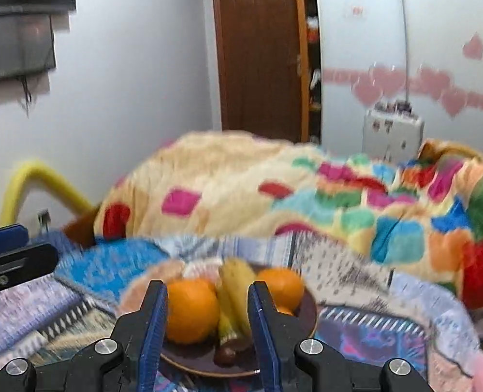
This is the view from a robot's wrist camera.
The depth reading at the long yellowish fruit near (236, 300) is 27 cm.
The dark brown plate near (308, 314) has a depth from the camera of 30 cm.
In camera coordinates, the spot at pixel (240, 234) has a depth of 59 cm.
